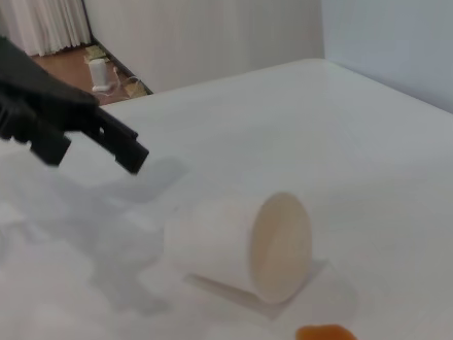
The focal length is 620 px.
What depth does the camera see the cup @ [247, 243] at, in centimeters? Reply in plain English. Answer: The z-distance from the camera to the cup @ [247, 243] is 39.5 cm.
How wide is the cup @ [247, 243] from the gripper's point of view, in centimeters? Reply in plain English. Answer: The cup @ [247, 243] is approximately 5.9 cm in width.
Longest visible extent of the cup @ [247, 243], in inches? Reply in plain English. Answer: Physically, the cup @ [247, 243] is about 4.0 in in length.
